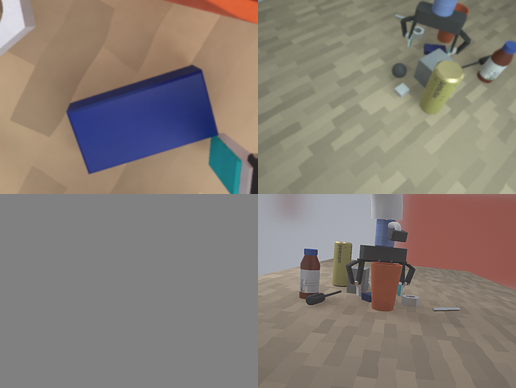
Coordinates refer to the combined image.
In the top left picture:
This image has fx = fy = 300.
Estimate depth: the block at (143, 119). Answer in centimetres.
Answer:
Its depth is about 13.9 cm.
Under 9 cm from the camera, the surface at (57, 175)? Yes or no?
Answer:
no
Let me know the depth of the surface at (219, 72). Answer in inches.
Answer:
About 6.1 in.
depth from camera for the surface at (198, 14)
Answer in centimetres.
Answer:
It's roughly 14.7 cm from the lens.
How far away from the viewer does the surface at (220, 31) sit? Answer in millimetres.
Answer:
The depth is 150 mm.
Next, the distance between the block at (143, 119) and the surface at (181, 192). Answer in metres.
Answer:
I get 0.056 m.
